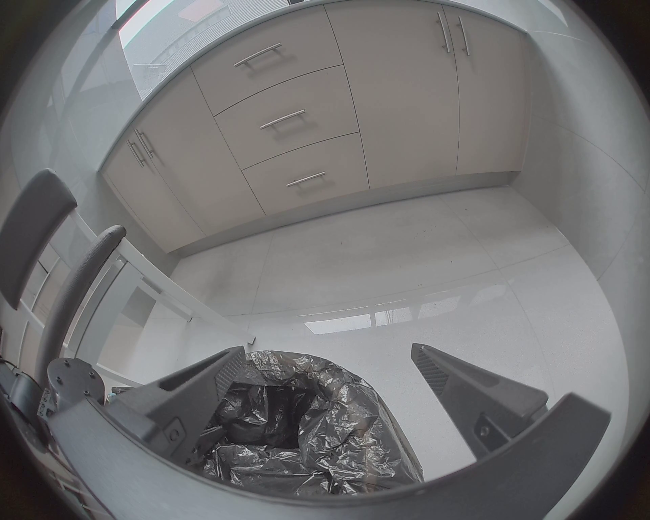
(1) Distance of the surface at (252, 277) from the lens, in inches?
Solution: approximately 26.2 in
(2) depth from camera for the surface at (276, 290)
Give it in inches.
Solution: approximately 23.1 in
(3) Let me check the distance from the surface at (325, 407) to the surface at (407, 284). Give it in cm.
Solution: approximately 39.7 cm
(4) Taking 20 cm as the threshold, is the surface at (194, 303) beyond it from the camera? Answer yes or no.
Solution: yes
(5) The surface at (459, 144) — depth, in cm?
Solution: approximately 48.1 cm
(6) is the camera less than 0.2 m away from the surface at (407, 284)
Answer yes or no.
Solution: no
